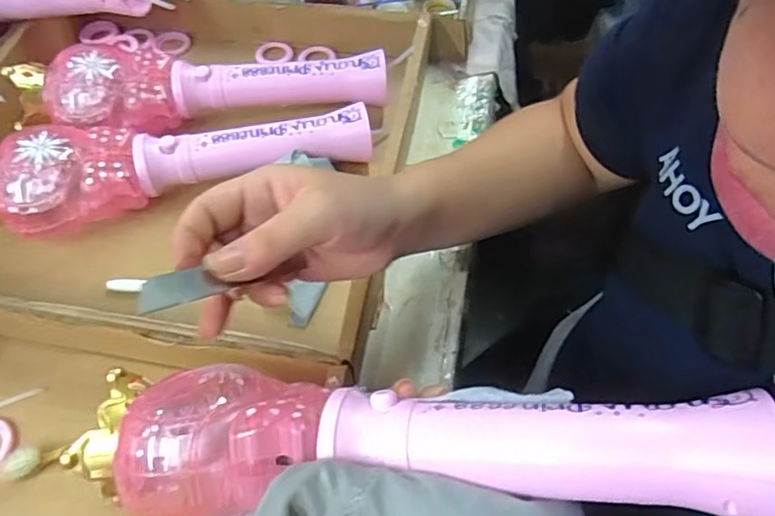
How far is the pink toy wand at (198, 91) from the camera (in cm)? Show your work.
Endpoints: (42, 84), (386, 96)
Real span ≈ 29.7 cm
Span in pixels = √((386 − 42)² + (96 − 84)²) = 344 px
Focal length ≈ 580 px
Distance from the camera = focal length × real span / span in pixels = 580 × 29.7 / 344 = 50.1 cm
